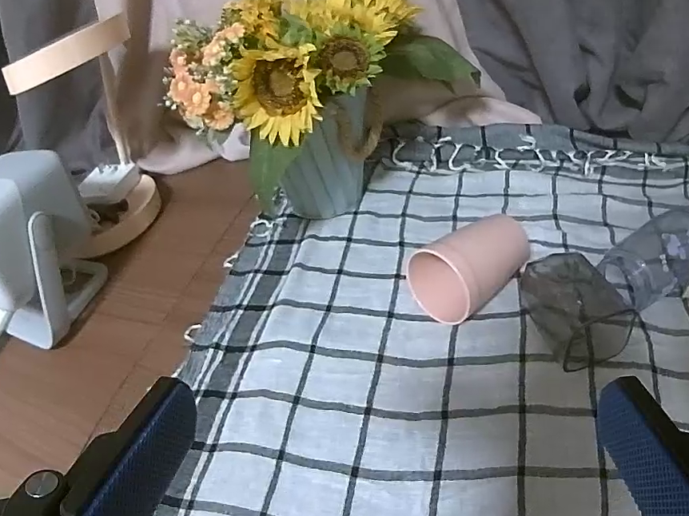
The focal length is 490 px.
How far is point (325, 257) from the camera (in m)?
0.530
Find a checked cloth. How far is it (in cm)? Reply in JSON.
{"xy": [395, 494], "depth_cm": 31.4}
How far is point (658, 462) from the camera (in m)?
0.077
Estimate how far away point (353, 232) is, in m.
0.563
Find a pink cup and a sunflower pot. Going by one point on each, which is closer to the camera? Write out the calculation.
Pink cup: at (462, 270), depth ≈ 40.1 cm
Sunflower pot: at (324, 176), depth ≈ 54.7 cm
Comparison: 40.1 < 54.7
Answer: pink cup
